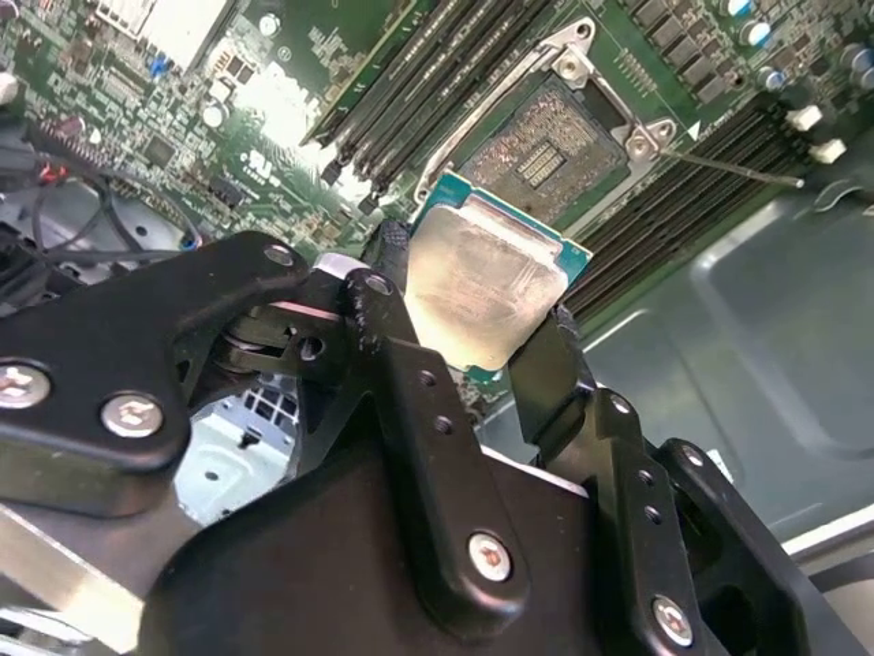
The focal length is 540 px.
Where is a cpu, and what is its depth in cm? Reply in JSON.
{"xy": [485, 282], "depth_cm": 14.1}
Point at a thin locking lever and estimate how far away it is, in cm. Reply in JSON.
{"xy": [738, 167], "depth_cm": 23.8}
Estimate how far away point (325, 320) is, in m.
0.106
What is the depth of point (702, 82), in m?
0.219
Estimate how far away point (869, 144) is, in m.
0.226
